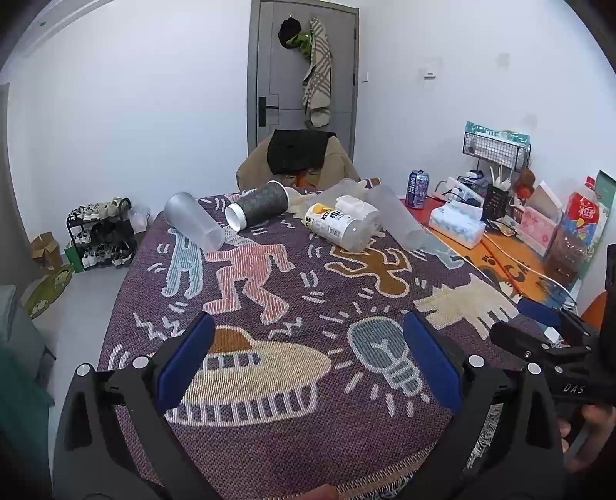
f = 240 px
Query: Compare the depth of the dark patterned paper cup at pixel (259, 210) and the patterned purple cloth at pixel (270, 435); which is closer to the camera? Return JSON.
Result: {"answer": "patterned purple cloth"}
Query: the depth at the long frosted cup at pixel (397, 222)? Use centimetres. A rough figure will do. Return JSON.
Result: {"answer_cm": 48}
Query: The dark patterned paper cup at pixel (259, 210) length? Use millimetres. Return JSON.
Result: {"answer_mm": 153}
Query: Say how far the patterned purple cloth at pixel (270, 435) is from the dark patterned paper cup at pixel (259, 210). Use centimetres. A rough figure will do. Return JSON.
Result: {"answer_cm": 43}
